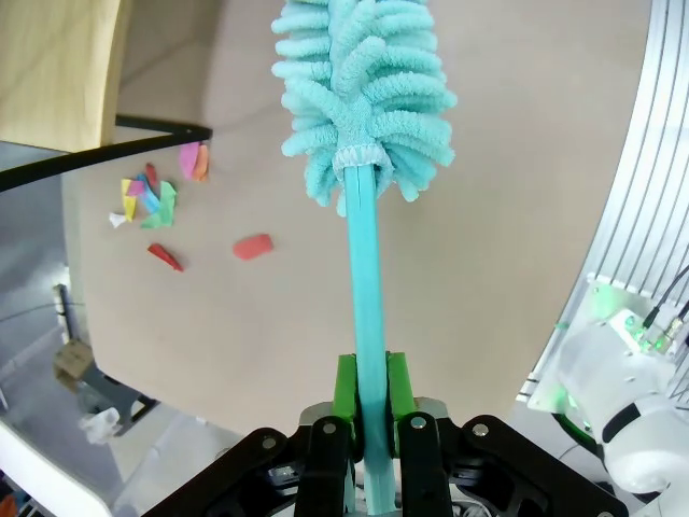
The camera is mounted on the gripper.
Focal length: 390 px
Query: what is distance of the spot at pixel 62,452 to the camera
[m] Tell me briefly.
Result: I'd estimate 2.452 m.
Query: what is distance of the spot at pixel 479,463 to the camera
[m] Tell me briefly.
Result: I'd estimate 0.092 m.
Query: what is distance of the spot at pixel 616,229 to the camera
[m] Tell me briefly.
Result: I'd estimate 0.454 m.
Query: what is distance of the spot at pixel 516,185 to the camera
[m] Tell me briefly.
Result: I'd estimate 0.334 m.
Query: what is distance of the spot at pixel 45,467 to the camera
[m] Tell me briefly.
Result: I'd estimate 0.863 m.
